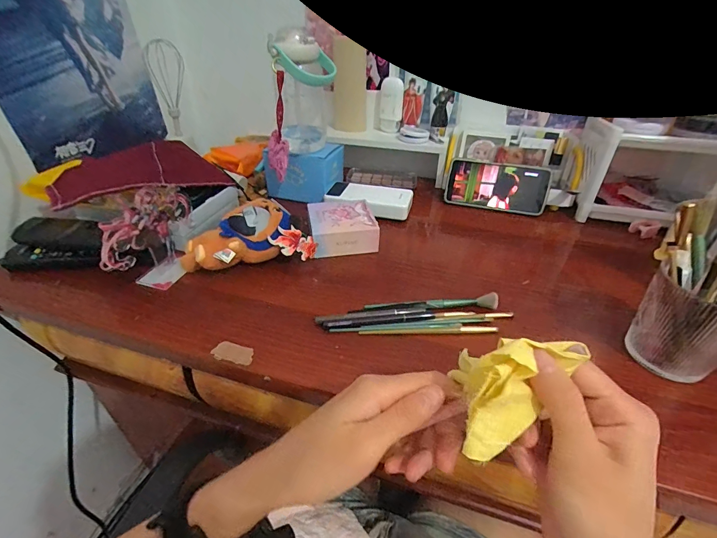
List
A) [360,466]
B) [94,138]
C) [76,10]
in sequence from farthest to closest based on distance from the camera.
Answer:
1. [94,138]
2. [76,10]
3. [360,466]

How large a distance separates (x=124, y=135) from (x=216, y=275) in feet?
1.30

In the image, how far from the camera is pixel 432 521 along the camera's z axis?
1.500 ft

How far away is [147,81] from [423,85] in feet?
1.72

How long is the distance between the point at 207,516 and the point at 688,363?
0.43 m

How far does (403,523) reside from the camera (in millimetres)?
440

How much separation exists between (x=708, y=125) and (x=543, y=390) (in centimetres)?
59.6

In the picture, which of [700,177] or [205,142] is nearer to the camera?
[700,177]

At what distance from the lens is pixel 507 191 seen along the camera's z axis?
608 mm

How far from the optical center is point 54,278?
443 millimetres

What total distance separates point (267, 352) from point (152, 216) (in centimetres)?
21.8

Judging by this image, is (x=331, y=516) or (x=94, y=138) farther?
(x=94, y=138)

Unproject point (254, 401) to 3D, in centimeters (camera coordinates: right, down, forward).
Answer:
(-12.5, 15.8, 41.9)

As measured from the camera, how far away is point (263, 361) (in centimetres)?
35.8

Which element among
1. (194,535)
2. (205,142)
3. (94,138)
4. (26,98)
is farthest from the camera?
(205,142)

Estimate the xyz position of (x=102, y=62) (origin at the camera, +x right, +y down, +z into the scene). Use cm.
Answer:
(-41.9, -33.8, 57.5)

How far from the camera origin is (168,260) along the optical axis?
1.526ft

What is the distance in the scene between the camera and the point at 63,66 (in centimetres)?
52.0

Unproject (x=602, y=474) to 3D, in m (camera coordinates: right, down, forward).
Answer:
(0.115, 0.097, 0.166)

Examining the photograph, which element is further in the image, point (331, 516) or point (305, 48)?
point (305, 48)

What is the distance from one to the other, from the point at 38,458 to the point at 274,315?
544 millimetres

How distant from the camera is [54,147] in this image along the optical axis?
534 mm

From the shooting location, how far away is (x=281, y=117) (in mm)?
536
